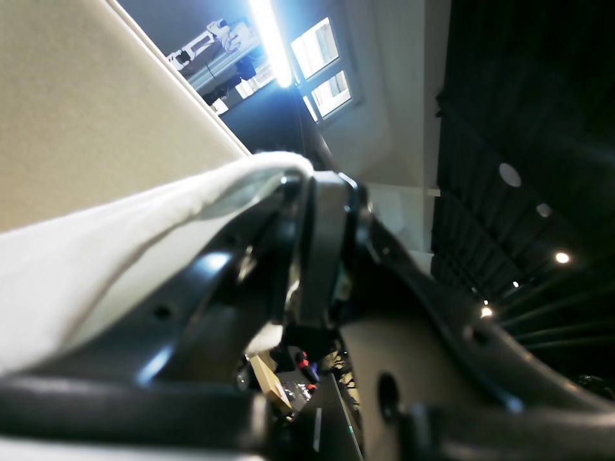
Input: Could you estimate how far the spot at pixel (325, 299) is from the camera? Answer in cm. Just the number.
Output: 10.1
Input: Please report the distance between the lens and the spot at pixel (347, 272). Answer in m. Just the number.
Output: 0.098
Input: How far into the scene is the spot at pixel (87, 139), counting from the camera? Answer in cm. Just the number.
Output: 37.1
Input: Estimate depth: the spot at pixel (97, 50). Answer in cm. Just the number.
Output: 31.7
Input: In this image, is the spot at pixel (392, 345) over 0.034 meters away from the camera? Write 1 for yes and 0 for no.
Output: 1
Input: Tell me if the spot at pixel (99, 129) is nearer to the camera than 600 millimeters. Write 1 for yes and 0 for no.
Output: 1
